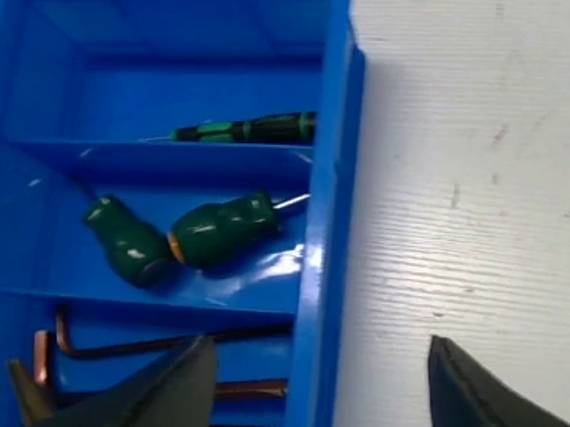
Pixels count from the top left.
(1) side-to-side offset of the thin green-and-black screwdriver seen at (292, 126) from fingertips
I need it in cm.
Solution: 2.5 cm left.
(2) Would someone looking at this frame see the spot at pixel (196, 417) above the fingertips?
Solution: No.
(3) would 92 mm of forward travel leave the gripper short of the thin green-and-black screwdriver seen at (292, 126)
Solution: Yes.
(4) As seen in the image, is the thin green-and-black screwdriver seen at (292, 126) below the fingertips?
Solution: No.
